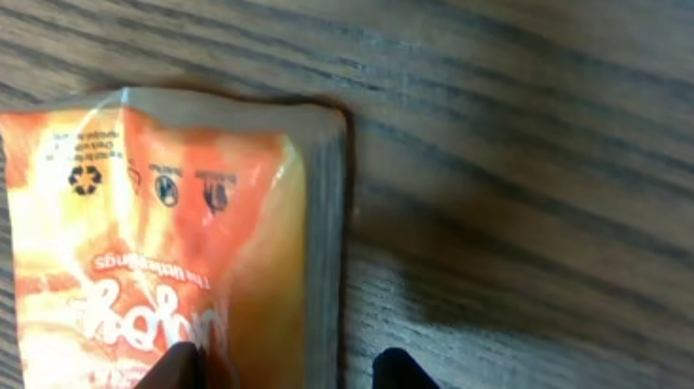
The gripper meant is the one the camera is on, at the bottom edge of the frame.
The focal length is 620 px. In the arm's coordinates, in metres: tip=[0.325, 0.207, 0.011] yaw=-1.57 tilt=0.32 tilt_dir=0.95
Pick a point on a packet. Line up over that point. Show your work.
Packet: pixel (176, 184)
Where the gripper would land: (293, 377)
Error right in the image ≈ -0.019 m
Error up in the image ≈ 0.029 m
Image right, in the arm's axes = (cos(yaw), sin(yaw)) = (cos(-1.57), sin(-1.57)) = (0.001, -1.000)
Image up, in the arm's axes = (-sin(yaw), cos(yaw)) = (1.000, 0.001)
Move = error right × image right + error up × image up = -0.019 × (0.001, -1.000) + 0.029 × (1.000, 0.001) = (0.029, 0.019) m
Goal = tip + move = (0.325, 0.207) + (0.029, 0.019) = (0.354, 0.226) m
Distance to move = √(0.029² + 0.019²) = 0.035 m
Lined up already (within 0.02 m)? 0.035 ≥ 0.02, so no
